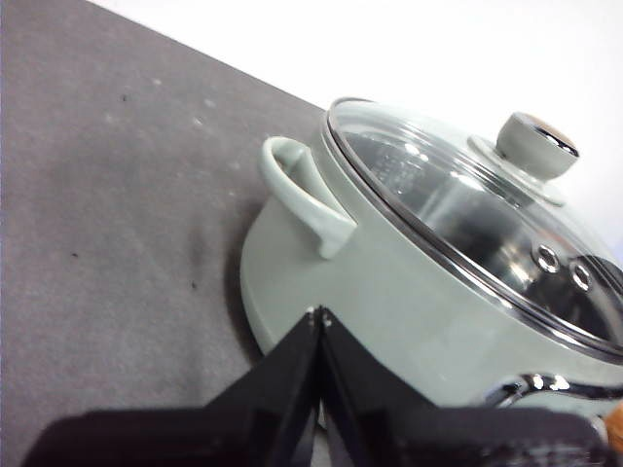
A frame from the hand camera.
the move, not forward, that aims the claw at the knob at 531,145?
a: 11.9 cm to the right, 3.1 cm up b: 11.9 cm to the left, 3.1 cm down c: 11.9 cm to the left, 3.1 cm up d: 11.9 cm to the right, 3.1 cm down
a
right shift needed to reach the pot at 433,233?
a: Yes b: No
a
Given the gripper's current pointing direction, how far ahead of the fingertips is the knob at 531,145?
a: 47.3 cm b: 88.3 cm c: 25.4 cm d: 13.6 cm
d
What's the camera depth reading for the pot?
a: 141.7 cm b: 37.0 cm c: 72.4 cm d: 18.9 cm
d
